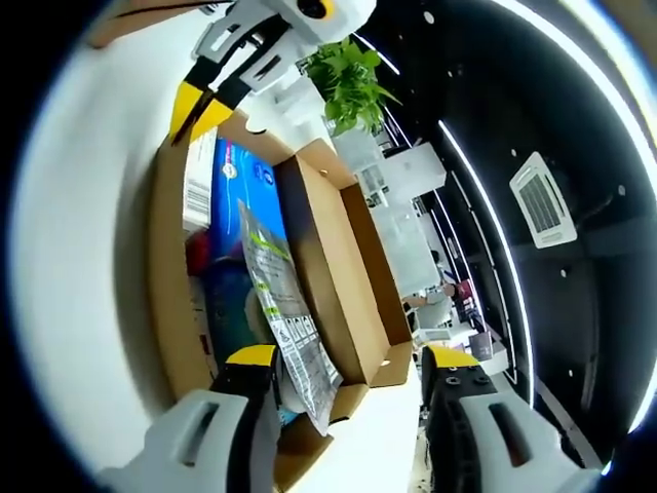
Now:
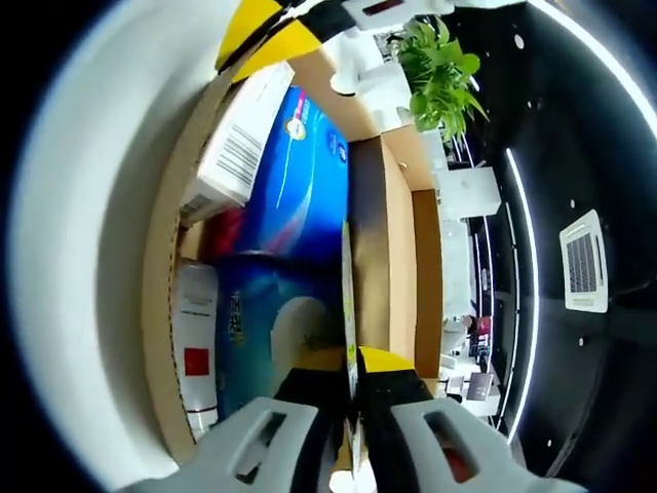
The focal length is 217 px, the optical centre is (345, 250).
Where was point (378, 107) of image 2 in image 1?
[299, 122]
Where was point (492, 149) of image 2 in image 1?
[425, 125]
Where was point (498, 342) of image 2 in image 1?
[486, 301]
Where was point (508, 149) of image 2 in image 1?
[440, 121]
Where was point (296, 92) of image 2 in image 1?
[223, 143]
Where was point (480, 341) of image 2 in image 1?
[466, 305]
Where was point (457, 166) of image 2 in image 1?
[395, 151]
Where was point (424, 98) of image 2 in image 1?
[336, 102]
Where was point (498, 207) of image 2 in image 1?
[445, 178]
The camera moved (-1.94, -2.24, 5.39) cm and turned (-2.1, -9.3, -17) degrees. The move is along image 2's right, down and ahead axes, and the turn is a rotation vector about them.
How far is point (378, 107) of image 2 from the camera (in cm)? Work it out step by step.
In image 1: (299, 122)
Lens distortion: too large to triangulate
Estimated depth ≈ 54.4 cm
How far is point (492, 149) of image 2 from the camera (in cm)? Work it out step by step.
In image 1: (425, 125)
Lens distortion: too large to triangulate
Estimated depth ≈ 378.3 cm
